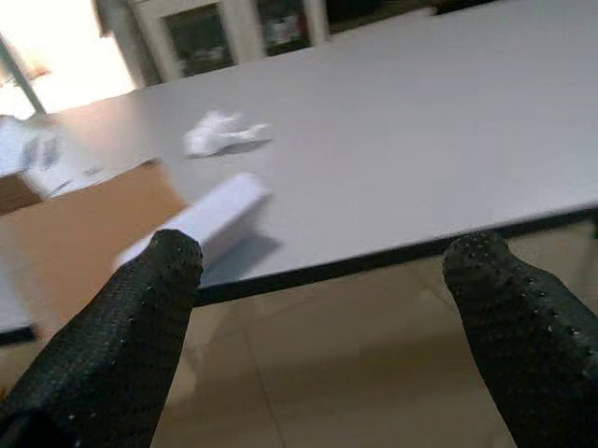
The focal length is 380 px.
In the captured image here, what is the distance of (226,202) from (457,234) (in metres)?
0.14

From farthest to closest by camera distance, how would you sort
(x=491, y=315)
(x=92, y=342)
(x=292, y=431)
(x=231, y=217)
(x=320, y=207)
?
(x=292, y=431) → (x=320, y=207) → (x=231, y=217) → (x=491, y=315) → (x=92, y=342)

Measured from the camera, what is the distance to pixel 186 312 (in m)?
0.09

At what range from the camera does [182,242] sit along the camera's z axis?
0.09 metres

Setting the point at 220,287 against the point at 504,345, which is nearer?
the point at 504,345

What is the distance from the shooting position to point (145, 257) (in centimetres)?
7.9

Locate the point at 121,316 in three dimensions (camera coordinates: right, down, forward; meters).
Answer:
(-0.030, 0.017, 0.064)

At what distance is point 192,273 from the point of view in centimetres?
9.2

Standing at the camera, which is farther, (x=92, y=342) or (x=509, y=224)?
(x=509, y=224)

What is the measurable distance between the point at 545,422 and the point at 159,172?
0.33 m

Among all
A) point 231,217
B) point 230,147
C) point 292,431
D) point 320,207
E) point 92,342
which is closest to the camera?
point 92,342

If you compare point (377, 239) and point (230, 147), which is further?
point (230, 147)

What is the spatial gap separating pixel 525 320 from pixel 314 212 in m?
0.22

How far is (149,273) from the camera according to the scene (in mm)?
74

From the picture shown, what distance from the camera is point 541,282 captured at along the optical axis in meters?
0.07

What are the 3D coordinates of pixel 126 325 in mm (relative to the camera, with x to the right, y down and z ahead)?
(-29, 18, 63)

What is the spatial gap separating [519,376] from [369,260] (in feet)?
0.54

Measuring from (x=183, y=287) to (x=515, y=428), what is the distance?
2.88 inches

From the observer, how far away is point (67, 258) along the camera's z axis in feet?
0.87

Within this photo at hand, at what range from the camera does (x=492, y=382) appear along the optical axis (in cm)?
8.0

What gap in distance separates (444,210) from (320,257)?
8.9cm

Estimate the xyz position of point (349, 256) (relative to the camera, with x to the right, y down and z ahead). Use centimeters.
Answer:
(3.2, 2.3, 23.6)

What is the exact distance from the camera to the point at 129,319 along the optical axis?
0.209 ft
